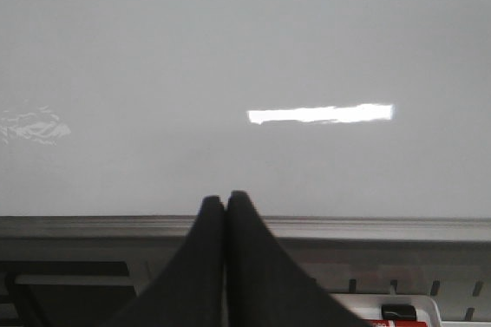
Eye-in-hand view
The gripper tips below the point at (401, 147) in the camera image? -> Yes.
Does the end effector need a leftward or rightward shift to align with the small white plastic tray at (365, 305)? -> It's right for the small white plastic tray at (365, 305).
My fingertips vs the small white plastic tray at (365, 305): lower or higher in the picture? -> The fingertips are higher in the picture.
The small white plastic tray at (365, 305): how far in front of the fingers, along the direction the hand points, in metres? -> 0.238 m in the pointing direction.
